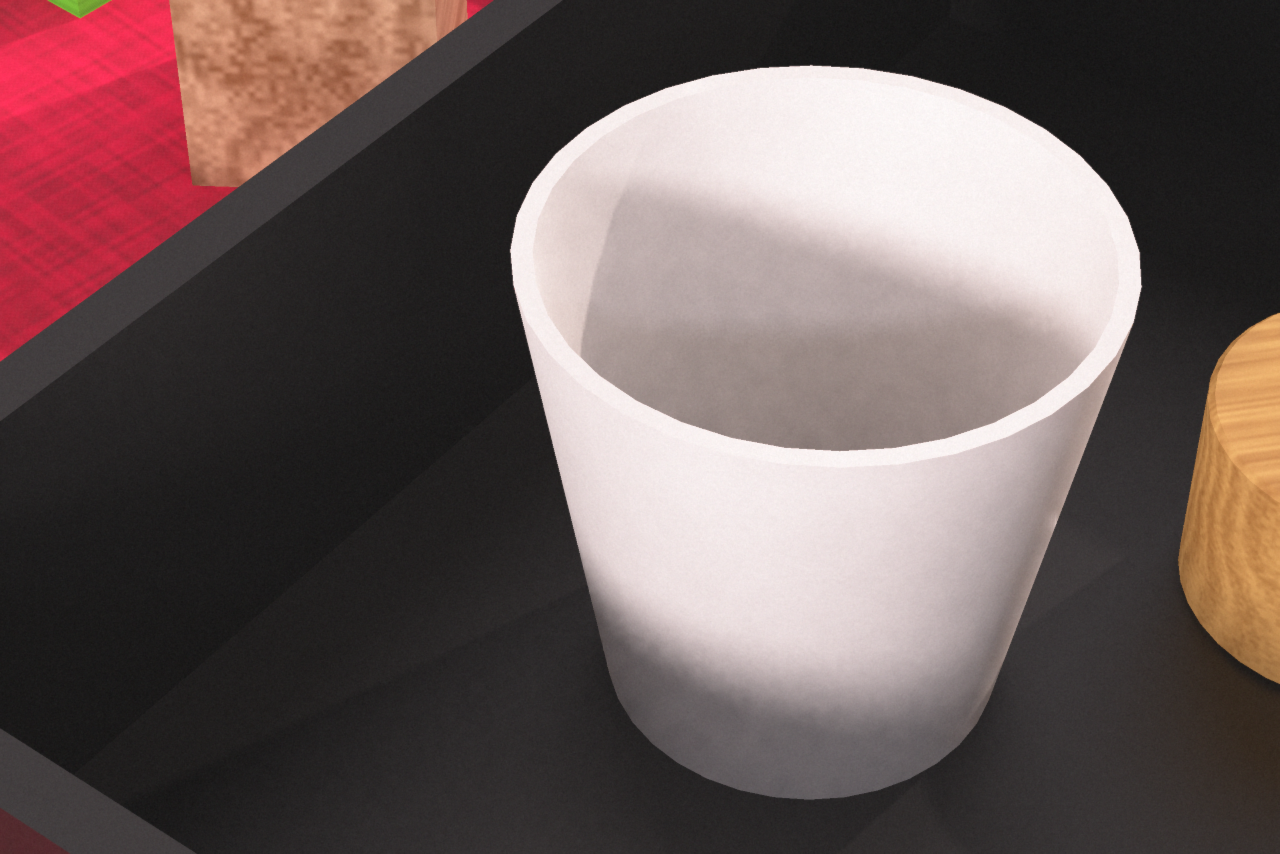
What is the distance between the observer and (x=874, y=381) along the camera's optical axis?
0.458 metres

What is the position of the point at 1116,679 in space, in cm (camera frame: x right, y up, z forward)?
(7.3, -3.9, 45.2)

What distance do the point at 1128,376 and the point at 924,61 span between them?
0.096m

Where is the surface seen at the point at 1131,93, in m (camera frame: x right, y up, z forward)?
(0.094, 0.064, 0.563)

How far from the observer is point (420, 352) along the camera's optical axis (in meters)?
0.469

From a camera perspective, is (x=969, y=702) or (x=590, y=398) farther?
(x=969, y=702)

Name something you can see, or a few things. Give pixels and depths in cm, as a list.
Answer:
- cup [817,334]: 45.6 cm

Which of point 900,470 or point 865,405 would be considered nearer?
point 900,470

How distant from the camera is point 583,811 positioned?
43.3 centimetres

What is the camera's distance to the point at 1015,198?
42.7cm

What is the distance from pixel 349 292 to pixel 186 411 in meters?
0.036

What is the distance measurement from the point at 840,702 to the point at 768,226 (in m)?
0.076

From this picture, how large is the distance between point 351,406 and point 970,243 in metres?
0.099

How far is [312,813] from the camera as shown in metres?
0.432

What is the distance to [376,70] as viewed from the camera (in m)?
0.526

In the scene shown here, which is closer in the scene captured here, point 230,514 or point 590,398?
point 590,398

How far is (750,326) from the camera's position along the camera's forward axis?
0.454 meters

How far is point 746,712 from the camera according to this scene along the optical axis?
0.419 meters
